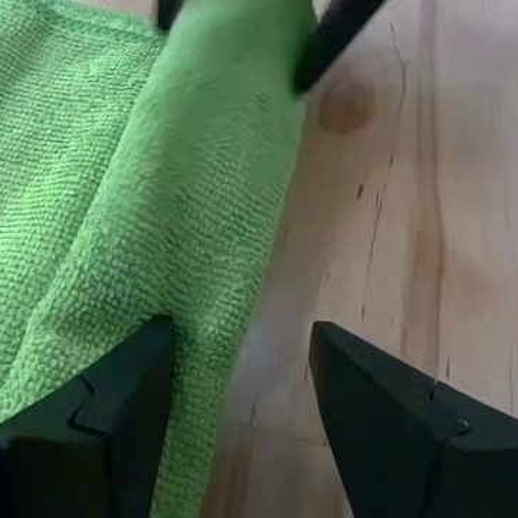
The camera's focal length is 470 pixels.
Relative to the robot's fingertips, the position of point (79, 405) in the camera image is lower.
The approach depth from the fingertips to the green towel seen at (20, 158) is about 47 millimeters.
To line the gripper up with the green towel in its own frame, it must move 37 millimeters up.
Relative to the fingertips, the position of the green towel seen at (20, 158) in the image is higher.
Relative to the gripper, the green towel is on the left.
